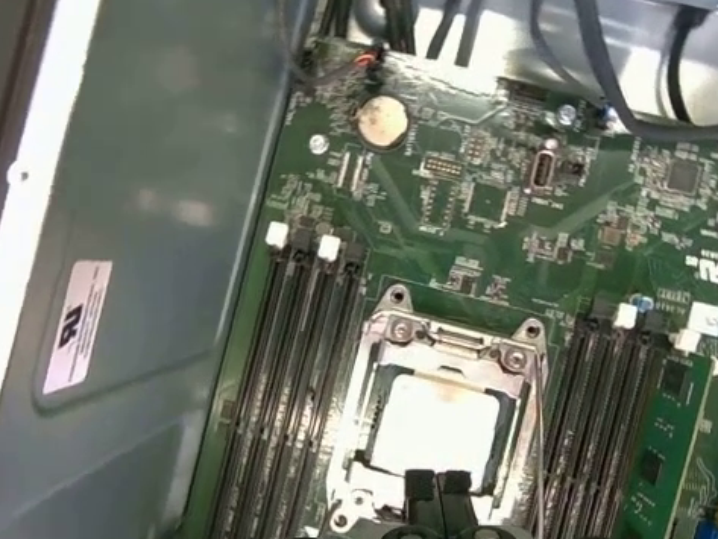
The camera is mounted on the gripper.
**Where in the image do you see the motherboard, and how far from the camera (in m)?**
column 498, row 198, 0.239 m

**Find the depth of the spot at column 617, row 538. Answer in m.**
0.225 m

